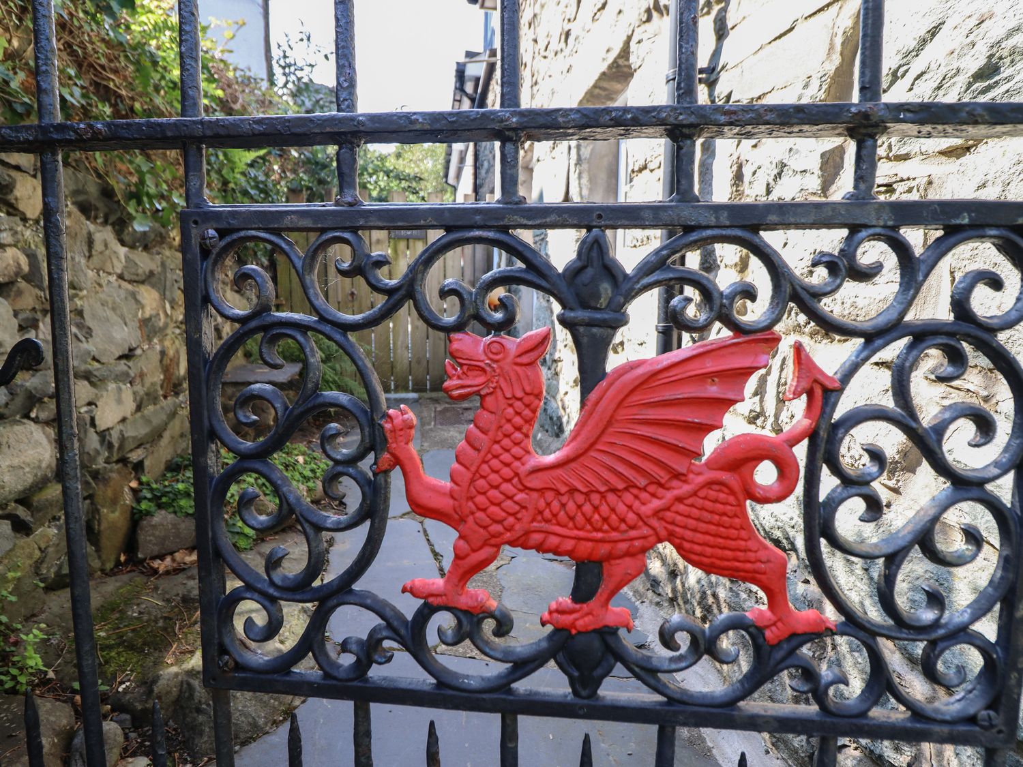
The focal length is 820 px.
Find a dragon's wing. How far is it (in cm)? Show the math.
Position in the image: (653, 416)
Edges: (534, 488), (777, 335)
Span in the image = √((777 - 534)² + (488 - 335)²) = 287 px
Physical span ≈ 32.4 cm
Distance = focal length × physical span / span in the image = 820 × 32.4 / 287 = 92.6 cm
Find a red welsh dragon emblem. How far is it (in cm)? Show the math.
Position in the image: (610, 472)
Edges: (376, 468), (798, 476)
Span in the image = √((798 - 376)² + (476 - 468)²) = 422 px
Physical span ≈ 48.0 cm
Distance = focal length × physical span / span in the image = 820 × 48.0 / 422 = 93.3 cm
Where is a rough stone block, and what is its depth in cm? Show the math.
Position in the image: (112, 515)
Edges: (108, 568), (116, 465)
Span in the image = √((116 - 108)² + (568 - 465)²) = 103 px
Physical span ≈ 26.3 cm
Distance = focal length × physical span / span in the image = 820 × 26.3 / 103 = 209.4 cm
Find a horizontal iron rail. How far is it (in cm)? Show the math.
Position in the image: (617, 708)
Edges: (212, 677), (1010, 738)
Span in the image = √((1010 - 212)² + (738 - 677)²) = 800 px
Physical span ≈ 93.7 cm
Distance = focal length × physical span / span in the image = 820 × 93.7 / 800 = 96.0 cm
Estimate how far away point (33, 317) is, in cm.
177.5
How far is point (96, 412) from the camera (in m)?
2.08
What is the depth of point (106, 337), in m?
2.15
